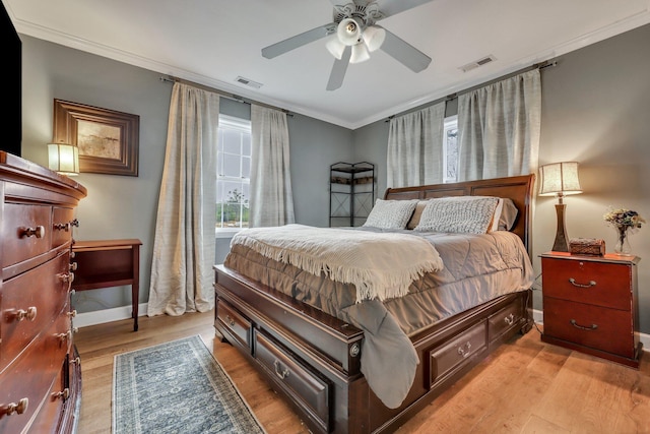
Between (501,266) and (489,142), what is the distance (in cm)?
157

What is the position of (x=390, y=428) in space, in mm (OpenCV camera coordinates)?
(305, 982, 1256)

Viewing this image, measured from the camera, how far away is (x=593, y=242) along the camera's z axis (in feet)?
6.83

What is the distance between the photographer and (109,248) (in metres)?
2.37

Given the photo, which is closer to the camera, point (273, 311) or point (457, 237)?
point (273, 311)

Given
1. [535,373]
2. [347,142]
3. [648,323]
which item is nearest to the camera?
[535,373]

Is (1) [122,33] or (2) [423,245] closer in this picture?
(2) [423,245]

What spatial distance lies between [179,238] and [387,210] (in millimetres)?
2352

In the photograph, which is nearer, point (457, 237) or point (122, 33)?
point (457, 237)

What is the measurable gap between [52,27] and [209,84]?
134 centimetres

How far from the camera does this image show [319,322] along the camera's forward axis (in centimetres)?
123

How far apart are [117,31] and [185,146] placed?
3.63 ft

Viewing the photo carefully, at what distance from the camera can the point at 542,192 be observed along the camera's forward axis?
2.43m

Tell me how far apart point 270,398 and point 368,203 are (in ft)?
11.1

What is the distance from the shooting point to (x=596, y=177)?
2.38 metres

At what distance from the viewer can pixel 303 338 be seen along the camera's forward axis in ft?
4.41

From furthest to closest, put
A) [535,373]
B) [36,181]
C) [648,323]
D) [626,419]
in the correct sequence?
[648,323] > [535,373] > [626,419] > [36,181]

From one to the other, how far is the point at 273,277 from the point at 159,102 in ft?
8.35

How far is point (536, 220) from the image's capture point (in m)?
2.71

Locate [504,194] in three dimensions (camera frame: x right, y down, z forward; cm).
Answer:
(183, -23, 276)

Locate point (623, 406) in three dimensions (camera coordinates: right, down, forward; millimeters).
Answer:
(1646, 1043, 1491)

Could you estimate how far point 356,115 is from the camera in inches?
171

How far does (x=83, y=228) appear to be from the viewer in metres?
2.58
